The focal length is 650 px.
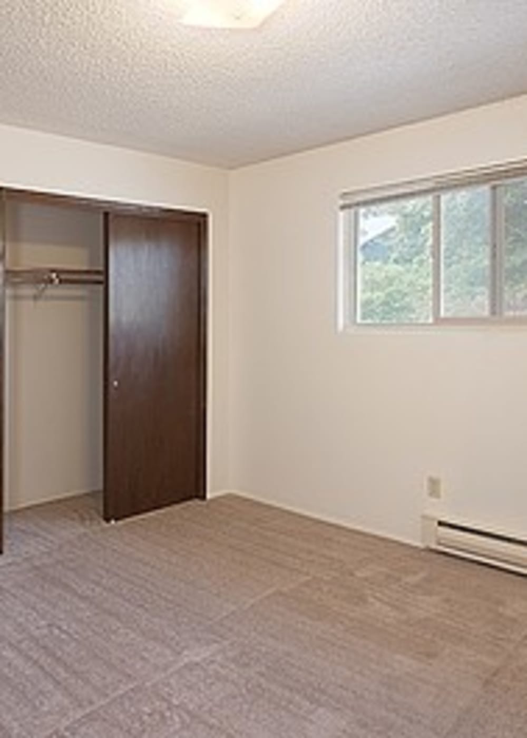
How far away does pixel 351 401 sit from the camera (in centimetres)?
397

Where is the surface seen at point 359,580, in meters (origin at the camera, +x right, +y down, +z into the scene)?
(0.46, 1.03, 3.18)

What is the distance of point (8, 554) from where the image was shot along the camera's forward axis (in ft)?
11.7

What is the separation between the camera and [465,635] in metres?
2.62

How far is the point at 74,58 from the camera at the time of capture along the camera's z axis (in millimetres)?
2641

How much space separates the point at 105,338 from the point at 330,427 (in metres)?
1.52

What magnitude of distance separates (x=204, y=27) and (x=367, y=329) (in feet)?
6.60

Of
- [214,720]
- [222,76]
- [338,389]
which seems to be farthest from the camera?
[338,389]

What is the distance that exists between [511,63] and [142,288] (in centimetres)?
248

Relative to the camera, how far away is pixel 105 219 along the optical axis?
13.3 ft

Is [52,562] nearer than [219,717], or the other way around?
[219,717]

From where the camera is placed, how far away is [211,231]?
4.60 meters

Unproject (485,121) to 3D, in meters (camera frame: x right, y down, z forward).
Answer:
(1.11, -1.24, 3.28)

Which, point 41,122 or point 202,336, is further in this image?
point 202,336

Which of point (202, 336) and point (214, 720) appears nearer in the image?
point (214, 720)

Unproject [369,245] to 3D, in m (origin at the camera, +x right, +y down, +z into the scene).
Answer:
(0.64, -0.75, 3.96)

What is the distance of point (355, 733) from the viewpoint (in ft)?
6.57

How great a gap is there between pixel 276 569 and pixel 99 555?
971 mm

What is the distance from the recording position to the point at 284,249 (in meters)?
4.31

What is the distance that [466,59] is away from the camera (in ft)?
8.80

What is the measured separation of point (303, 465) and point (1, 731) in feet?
8.41

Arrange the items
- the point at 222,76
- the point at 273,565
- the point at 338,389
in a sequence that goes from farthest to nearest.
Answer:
the point at 338,389 → the point at 273,565 → the point at 222,76

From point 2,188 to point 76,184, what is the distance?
0.45 metres
